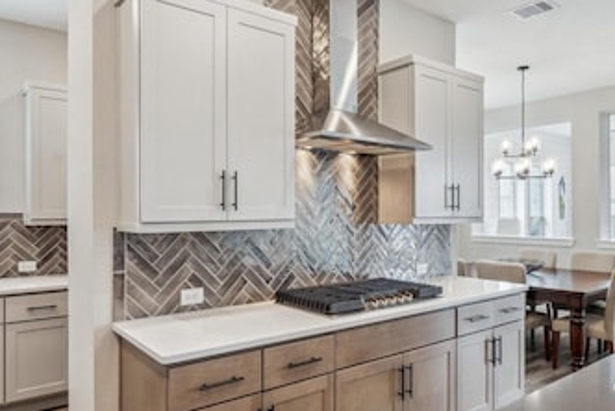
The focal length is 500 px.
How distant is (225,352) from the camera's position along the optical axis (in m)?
1.92

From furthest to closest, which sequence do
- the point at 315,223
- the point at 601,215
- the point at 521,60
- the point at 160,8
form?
the point at 601,215
the point at 521,60
the point at 315,223
the point at 160,8

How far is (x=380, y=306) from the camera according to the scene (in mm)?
2588

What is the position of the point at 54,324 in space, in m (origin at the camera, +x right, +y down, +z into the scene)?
(-1.77, 0.84, 3.44)

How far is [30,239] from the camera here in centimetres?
392

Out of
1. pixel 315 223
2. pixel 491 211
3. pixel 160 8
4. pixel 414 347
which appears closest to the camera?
pixel 160 8

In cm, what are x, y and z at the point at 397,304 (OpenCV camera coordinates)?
(49, 54, 267)

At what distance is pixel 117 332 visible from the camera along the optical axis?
2.25 m

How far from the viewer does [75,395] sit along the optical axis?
2524 millimetres

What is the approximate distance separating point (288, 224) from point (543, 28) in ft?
10.6

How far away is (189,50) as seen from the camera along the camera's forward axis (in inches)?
89.4

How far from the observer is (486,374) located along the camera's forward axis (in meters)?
3.07

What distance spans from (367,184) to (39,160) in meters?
2.45

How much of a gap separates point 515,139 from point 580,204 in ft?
5.66

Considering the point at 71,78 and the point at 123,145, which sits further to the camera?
the point at 71,78

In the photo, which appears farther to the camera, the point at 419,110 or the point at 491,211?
the point at 491,211

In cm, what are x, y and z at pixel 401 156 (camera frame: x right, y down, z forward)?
(62, -32, 332)

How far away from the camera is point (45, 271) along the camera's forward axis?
397 centimetres

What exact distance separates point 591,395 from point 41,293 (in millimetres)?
3331

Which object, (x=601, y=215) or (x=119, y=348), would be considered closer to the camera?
(x=119, y=348)

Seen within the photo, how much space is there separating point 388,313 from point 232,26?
5.21 feet

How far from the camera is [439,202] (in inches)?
132

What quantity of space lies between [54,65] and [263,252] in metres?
2.62
